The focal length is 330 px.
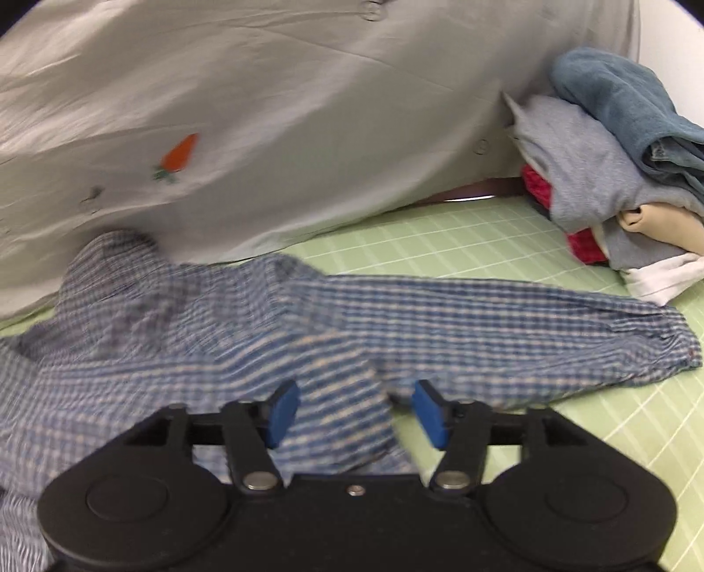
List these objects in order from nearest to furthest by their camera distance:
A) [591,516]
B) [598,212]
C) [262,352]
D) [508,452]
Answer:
[591,516], [508,452], [262,352], [598,212]

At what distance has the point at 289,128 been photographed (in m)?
0.33

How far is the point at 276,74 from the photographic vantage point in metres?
0.28

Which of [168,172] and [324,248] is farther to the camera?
[324,248]

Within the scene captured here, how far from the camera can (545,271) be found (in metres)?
0.37

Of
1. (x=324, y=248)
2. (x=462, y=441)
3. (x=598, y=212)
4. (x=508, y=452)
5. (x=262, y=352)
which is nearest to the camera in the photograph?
(x=462, y=441)

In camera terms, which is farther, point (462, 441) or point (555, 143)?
point (555, 143)

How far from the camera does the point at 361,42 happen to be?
0.883ft

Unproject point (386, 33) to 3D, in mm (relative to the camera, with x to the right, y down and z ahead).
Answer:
(29, -299, 265)

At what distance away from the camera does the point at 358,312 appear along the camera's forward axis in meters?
0.31

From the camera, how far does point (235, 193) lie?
36.1 cm

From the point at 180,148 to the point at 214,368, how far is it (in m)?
0.25

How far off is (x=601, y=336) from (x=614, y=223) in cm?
15.5

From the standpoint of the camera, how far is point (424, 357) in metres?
0.25

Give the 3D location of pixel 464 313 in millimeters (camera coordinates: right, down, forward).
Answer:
(99, 5, 303)

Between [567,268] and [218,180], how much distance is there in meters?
0.45

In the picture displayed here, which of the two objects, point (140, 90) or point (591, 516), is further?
point (140, 90)

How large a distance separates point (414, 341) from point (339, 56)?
0.31 metres

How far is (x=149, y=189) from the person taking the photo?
316 millimetres

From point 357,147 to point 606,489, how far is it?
404mm

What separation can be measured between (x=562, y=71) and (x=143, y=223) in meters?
0.59

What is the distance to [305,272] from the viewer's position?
0.35 m

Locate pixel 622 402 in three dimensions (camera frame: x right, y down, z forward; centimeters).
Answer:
(24.0, 8.7, 22.1)
